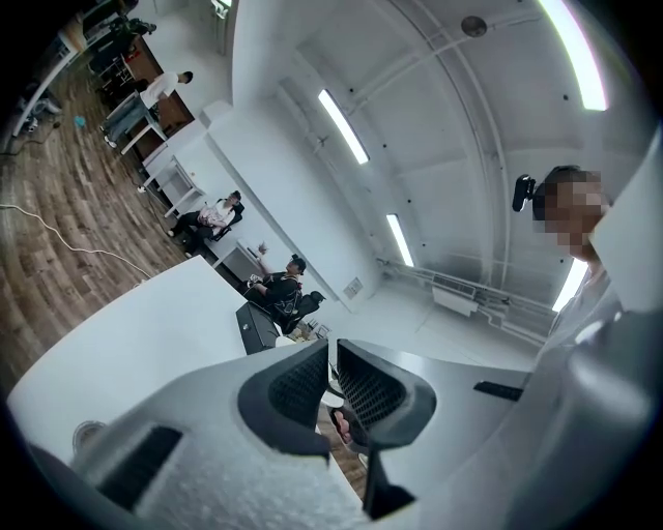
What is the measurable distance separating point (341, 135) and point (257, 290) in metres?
2.808

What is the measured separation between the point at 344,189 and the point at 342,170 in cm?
42.2

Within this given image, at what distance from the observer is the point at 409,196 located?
7.867ft

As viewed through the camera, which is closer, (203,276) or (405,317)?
(203,276)

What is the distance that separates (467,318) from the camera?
241.0 centimetres

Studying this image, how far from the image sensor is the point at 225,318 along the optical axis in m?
0.446

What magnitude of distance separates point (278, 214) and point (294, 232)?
1.538ft

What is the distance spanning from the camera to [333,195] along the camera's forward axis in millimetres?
3210

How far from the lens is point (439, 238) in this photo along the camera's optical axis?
2512 mm

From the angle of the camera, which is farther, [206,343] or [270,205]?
[270,205]

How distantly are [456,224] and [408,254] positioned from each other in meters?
0.936

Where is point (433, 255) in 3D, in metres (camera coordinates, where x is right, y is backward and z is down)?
(2.098, -2.888, -0.158)

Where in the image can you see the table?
(125, 332)

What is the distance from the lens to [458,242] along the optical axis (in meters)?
2.237

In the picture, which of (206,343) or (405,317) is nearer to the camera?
(206,343)

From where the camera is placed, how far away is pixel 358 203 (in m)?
3.125

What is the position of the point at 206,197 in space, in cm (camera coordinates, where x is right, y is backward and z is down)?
(-217.5, -218.7, -114.9)

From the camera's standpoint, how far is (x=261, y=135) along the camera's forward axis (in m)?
2.274
